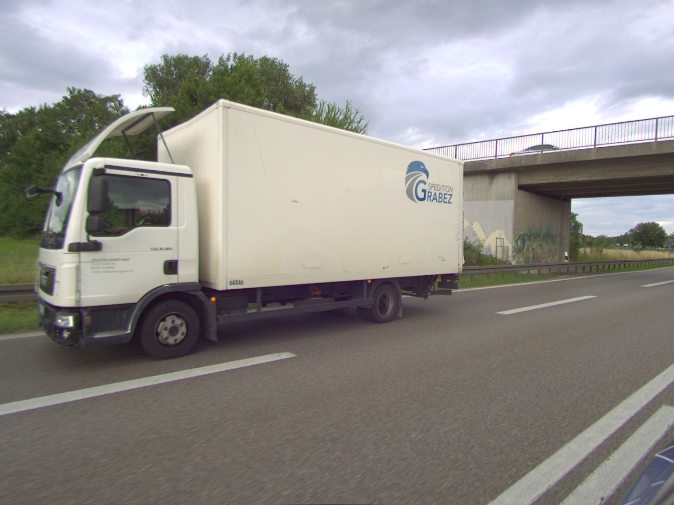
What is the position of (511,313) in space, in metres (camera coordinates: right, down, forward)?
(3.90, 1.31, 9.44)

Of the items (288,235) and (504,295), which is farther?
(504,295)

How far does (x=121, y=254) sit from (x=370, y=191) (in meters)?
4.29

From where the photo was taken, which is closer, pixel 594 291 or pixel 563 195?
pixel 594 291

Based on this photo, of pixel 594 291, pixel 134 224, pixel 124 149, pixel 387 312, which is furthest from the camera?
pixel 594 291

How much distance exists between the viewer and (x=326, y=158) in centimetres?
690

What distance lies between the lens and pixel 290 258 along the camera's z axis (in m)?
6.49

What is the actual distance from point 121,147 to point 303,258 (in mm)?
3411

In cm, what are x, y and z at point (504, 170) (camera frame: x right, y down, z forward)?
(993, -468, 2482)

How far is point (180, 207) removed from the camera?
17.9ft

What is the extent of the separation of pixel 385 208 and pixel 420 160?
56.0 inches

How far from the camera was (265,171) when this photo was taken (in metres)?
6.17

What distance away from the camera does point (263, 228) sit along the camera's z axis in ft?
20.2

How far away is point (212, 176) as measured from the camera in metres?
5.76

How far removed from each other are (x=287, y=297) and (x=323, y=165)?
7.79 feet

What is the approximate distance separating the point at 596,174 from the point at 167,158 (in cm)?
2314

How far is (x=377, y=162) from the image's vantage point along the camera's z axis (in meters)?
7.72

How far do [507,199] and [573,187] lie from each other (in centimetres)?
575

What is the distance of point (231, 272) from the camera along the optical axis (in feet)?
20.9

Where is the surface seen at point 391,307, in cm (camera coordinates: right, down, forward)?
(111, 109, 862)

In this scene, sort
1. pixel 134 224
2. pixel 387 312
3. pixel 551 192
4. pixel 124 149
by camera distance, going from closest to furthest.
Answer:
1. pixel 134 224
2. pixel 124 149
3. pixel 387 312
4. pixel 551 192

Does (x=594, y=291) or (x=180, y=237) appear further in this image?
(x=594, y=291)

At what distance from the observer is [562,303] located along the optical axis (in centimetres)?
1129
